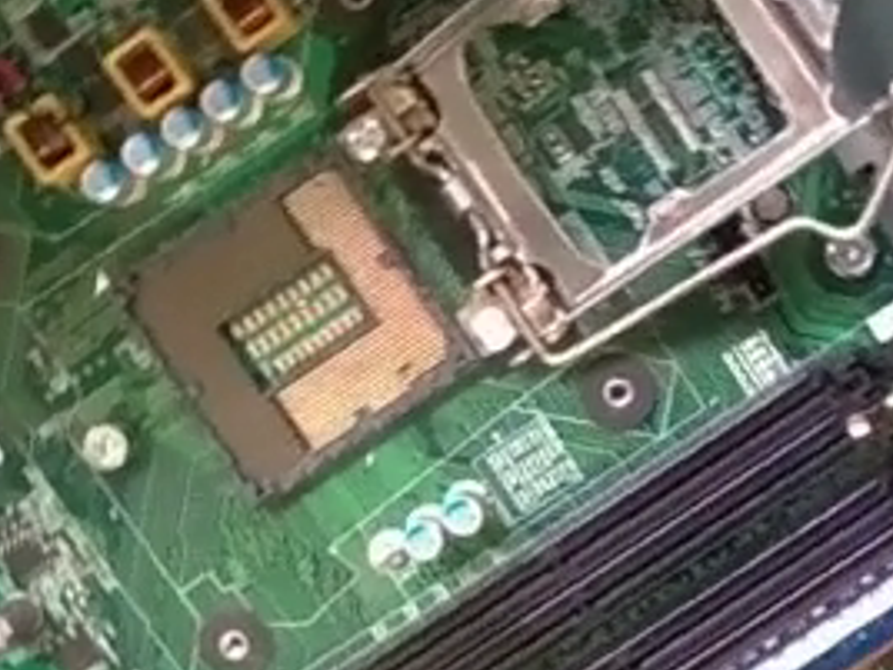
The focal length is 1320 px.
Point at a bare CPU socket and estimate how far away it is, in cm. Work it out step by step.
Location: (304, 315)
Edge pixels: (224, 219), (368, 435)
Size in the image = sqrt((368 - 224)**2 + (435 - 219)**2) = 260 px
Real size ~ 4.0 cm
Distance from the camera = focal length * real size / size in the image = 1320 * 4.0 / 260 = 20.3 cm
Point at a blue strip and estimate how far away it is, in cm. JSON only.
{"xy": [888, 635], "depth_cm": 18.2}
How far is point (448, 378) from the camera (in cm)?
20.7
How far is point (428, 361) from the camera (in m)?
0.208
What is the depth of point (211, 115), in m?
0.197
